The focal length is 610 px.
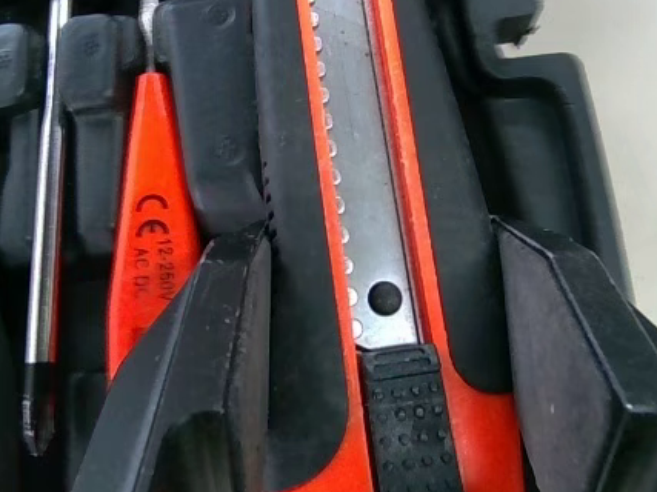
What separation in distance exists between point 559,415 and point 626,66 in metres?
0.077

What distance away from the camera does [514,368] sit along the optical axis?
0.313 ft

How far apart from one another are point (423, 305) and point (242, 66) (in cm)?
5.4

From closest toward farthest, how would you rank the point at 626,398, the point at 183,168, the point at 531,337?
1. the point at 626,398
2. the point at 531,337
3. the point at 183,168

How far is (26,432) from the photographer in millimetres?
104

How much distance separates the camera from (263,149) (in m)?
0.102

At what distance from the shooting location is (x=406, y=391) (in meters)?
0.097

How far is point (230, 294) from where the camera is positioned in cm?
8.5

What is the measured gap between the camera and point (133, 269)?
0.106 meters

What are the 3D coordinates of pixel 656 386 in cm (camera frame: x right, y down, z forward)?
(3.4, 1.5, 6.3)

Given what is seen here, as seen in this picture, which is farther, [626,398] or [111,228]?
[111,228]

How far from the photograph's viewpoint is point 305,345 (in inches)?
3.86

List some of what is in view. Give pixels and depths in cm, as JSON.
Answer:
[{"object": "knife", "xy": [363, 225], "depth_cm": 10.8}]

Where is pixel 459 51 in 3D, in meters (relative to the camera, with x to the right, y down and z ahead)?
(0.024, -0.036, 0.108)

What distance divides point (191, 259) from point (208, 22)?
46mm

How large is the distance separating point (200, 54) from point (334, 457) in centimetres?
7.5

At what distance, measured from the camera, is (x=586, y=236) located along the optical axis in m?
0.094

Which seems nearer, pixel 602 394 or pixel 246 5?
pixel 602 394
